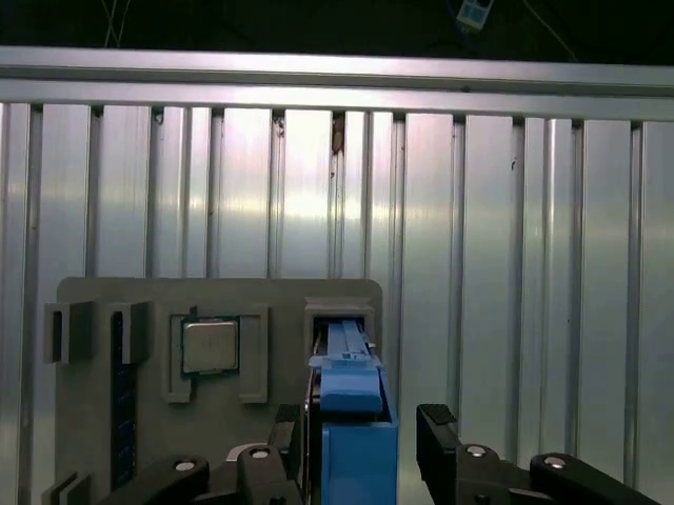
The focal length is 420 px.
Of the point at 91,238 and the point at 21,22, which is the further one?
the point at 21,22

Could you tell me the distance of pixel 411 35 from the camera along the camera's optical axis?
3.722ft

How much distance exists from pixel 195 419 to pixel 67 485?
86 millimetres

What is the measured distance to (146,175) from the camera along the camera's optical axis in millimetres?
274

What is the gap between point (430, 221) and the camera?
0.277 metres

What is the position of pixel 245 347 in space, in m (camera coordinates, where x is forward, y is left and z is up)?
(0.258, 0.055, -0.056)

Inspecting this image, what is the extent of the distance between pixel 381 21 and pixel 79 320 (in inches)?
45.31

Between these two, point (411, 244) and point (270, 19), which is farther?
point (270, 19)

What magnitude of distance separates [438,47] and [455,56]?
0.052 m

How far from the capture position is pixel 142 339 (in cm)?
25.5

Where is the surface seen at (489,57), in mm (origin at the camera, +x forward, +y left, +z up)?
(1141, -426, 551)

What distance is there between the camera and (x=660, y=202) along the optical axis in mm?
279

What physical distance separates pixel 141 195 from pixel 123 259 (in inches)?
1.73

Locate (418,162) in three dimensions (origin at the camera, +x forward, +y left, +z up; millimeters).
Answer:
(277, -56, 63)

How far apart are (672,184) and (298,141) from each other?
254 millimetres

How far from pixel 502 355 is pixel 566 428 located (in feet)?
0.216

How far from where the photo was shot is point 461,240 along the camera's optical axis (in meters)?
0.279

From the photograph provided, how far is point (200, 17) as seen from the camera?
44.38 inches

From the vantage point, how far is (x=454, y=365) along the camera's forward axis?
0.277 metres

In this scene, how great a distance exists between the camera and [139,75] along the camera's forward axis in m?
0.277
